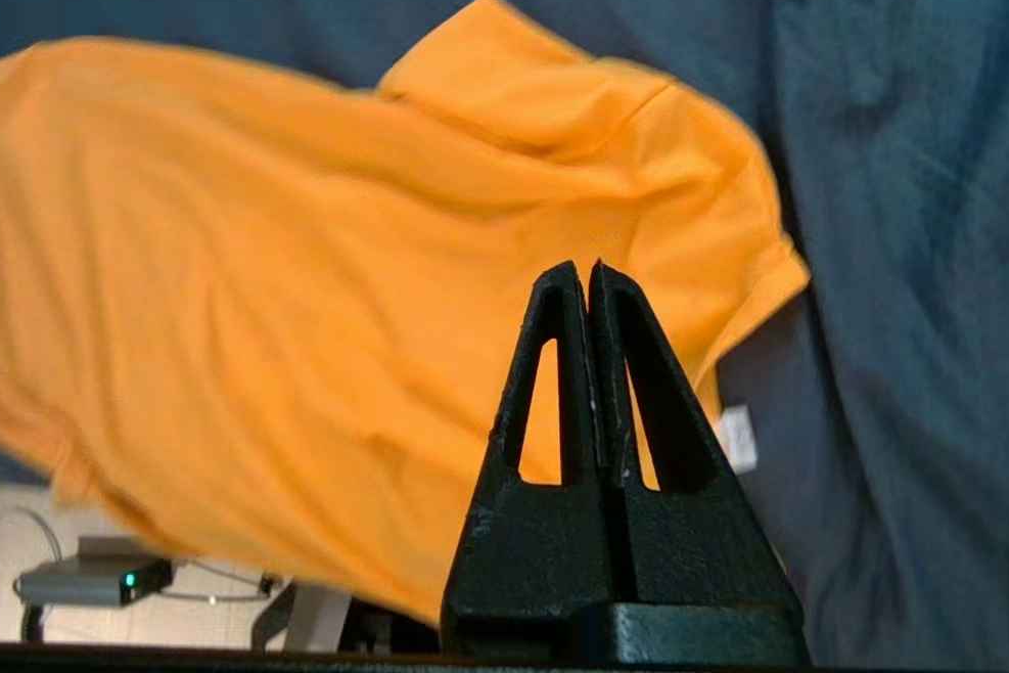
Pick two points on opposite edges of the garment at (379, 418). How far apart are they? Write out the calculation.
Real size ≈ 28.9 cm
Edges: (352, 90), (395, 604)
Size in pixels = √((395 - 352)² + (604 - 90)²) = 516 px
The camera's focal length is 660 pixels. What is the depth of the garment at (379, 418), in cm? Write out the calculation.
Distance from the camera = focal length × real size / size in pixels = 660 × 28.9 / 516 = 37.0 cm
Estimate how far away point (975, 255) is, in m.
0.272
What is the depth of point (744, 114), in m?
0.312
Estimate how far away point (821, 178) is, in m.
0.292
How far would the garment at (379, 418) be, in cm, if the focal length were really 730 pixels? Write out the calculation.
Distance from the camera = focal length × real size / size in pixels = 730 × 28.9 / 516 = 40.9 cm
